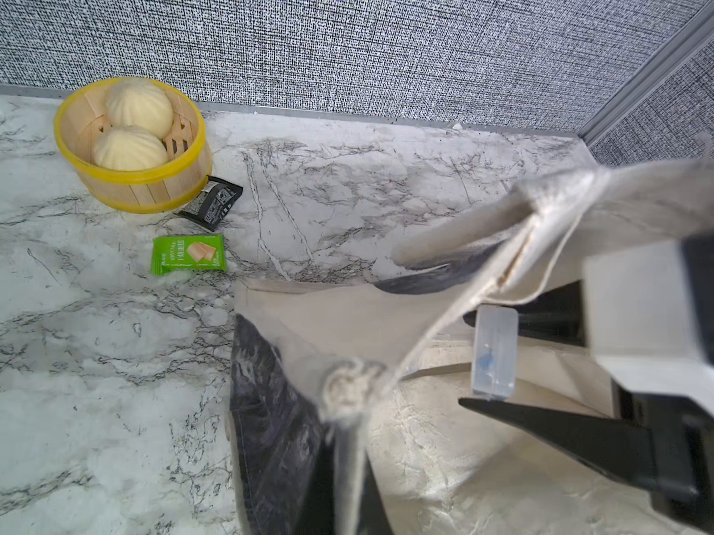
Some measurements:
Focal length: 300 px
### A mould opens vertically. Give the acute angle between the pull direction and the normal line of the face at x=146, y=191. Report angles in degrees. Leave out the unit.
87

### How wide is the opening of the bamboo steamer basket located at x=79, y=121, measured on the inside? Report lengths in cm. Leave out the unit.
14.6

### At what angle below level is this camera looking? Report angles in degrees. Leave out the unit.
58

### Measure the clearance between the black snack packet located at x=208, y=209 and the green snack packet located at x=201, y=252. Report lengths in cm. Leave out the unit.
1.3

